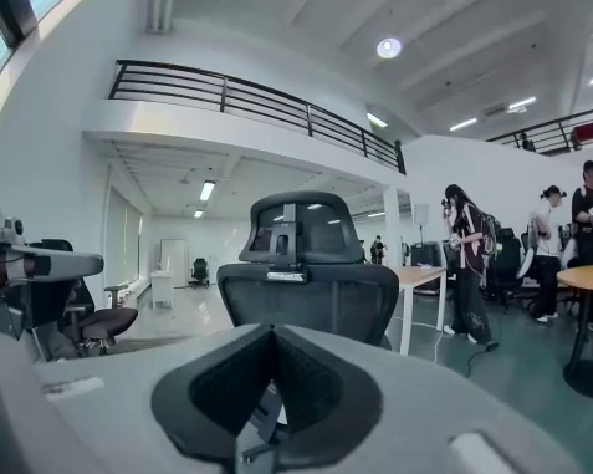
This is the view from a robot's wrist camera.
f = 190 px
Relative to the camera, is point [158, 149] farther off than point [422, 253]? no
Relative to the camera, is point [357, 81] farther off than point [292, 197]? yes
Please report the distance between the lens and point [366, 92]. I need it in metres. Just the number. 3.90
Point [342, 184] is how far from the camera? I need it in metres. Just the number. 4.37
Point [342, 184] to point [346, 97], how far? I need it in metres. Just the number. 2.11
How far from the camera would you say point [346, 97] is? I need it in metres. Just the number. 3.76
